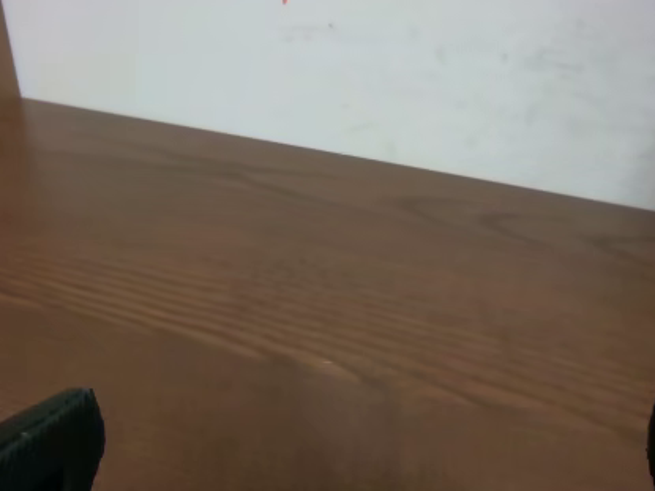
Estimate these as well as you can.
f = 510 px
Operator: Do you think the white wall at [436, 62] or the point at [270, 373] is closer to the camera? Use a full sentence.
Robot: Of the point at [270, 373] and the white wall at [436, 62], the one nearer the lens is the point at [270, 373].
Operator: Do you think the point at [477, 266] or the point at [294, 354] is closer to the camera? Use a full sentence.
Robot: Of the point at [294, 354] and the point at [477, 266], the one nearer the lens is the point at [294, 354].
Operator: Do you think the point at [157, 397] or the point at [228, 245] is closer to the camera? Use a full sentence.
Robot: Of the point at [228, 245] and the point at [157, 397], the one nearer the lens is the point at [157, 397].
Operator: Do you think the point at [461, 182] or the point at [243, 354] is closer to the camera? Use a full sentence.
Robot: Of the point at [243, 354] and the point at [461, 182], the one nearer the lens is the point at [243, 354].
